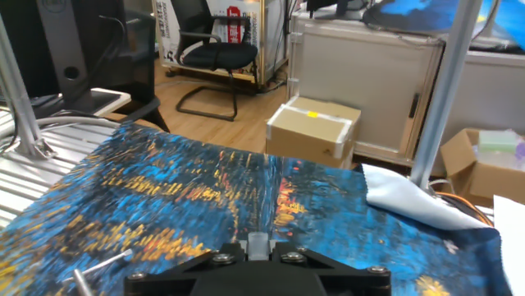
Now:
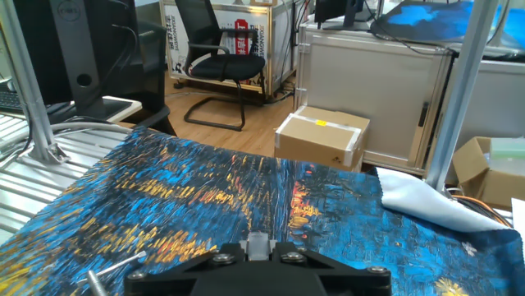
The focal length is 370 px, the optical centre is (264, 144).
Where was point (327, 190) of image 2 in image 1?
[314, 187]
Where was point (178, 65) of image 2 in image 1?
[170, 53]
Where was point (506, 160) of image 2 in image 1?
[494, 153]
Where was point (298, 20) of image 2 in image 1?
[290, 8]
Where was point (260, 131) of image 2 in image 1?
[252, 122]
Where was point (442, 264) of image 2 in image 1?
[424, 262]
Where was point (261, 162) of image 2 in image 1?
[248, 158]
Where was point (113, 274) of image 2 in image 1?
[99, 272]
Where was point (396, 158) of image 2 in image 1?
[386, 149]
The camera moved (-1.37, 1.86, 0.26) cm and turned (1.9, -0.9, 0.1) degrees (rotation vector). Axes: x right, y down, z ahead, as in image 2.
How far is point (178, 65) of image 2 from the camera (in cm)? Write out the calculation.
In image 1: (170, 53)
Lens distortion: small
Corrected for the turn = (170, 53) rotated by (-1.9, 0.9, -0.1) degrees = (177, 66)
Parallax in x = 177 − 178 = -1 px, too small to triangulate
Estimated depth ≈ 329.8 cm
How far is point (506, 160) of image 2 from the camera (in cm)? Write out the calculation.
In image 1: (494, 153)
Lens distortion: small
Corrected for the turn = (494, 153) rotated by (-1.9, 0.9, -0.1) degrees = (502, 165)
Parallax in y = 165 − 160 = 5 px, too small to triangulate
Estimated depth ≈ 151.0 cm
